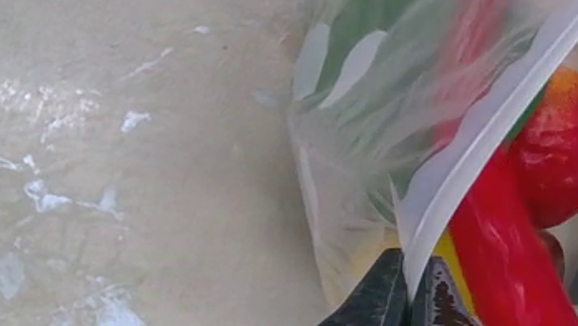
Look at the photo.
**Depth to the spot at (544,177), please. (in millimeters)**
Along the camera's viewing axis, the spot at (544,177) is 254mm out.

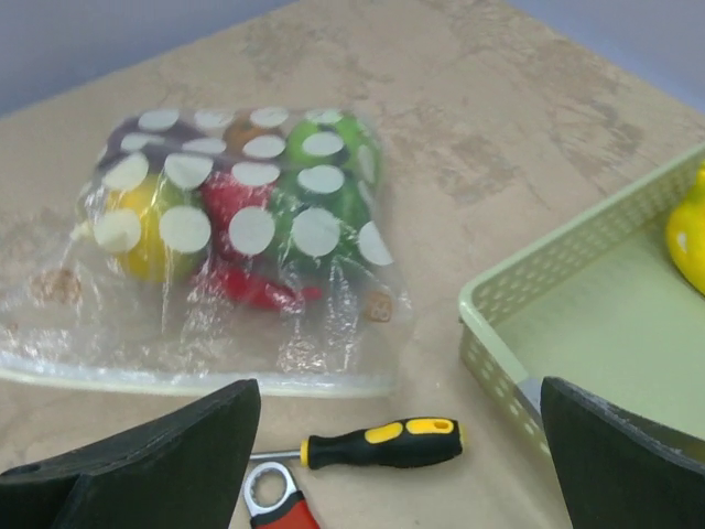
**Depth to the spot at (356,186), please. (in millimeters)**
Along the camera's viewing axis, the spot at (356,186) is 320mm out.

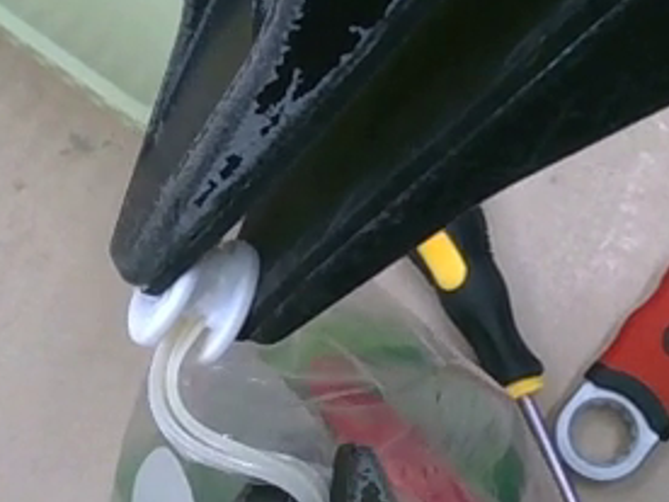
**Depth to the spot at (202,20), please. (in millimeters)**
Along the camera's viewing axis, the spot at (202,20) is 119mm out.

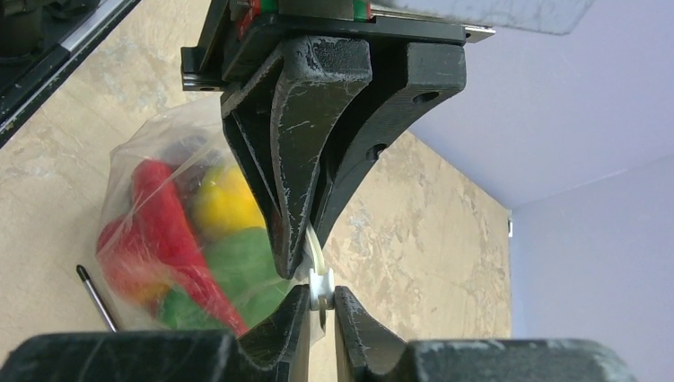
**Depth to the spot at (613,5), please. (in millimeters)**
Along the camera's viewing axis, the spot at (613,5) is 480mm out.

